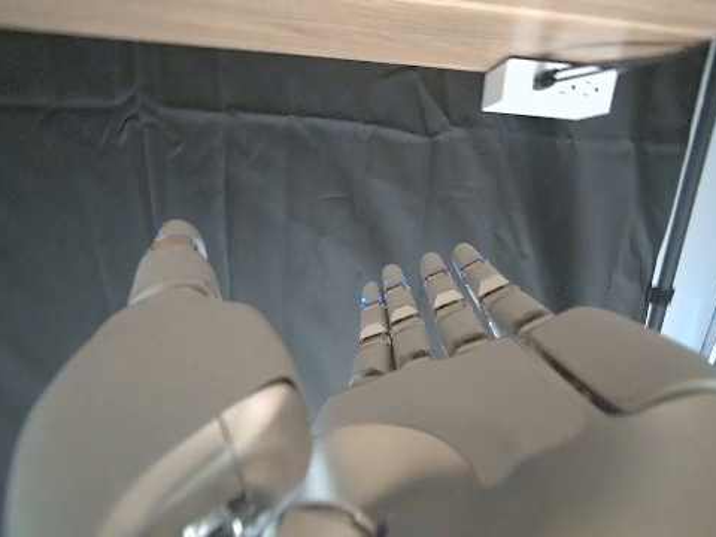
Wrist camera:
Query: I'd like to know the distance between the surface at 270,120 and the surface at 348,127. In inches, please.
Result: 4.1 in
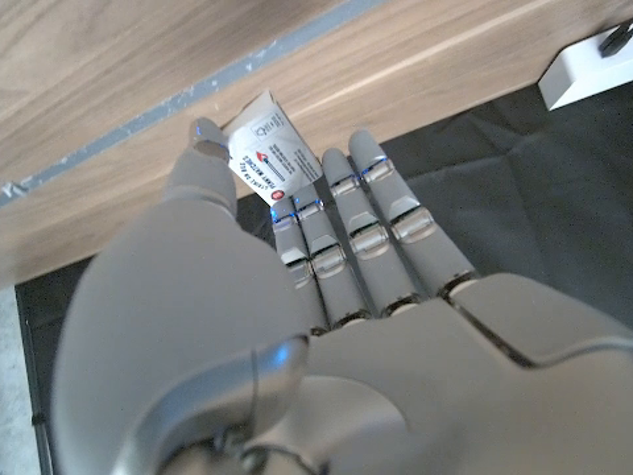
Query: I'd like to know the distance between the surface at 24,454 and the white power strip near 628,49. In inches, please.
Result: 53.5 in
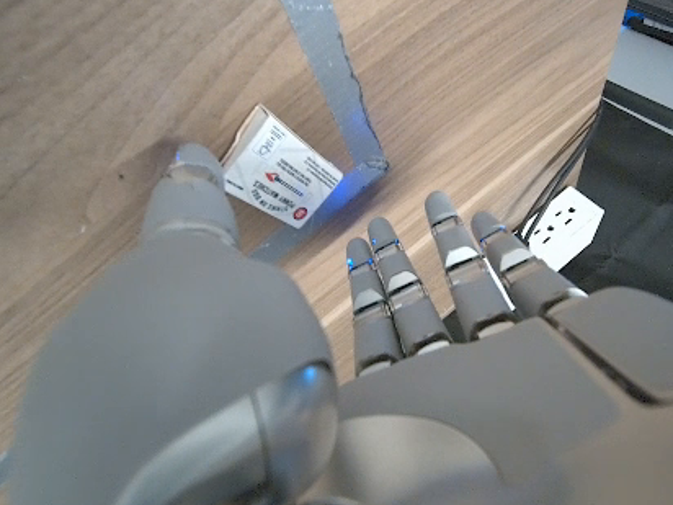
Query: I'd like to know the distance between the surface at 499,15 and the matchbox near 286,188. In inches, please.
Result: 5.7 in
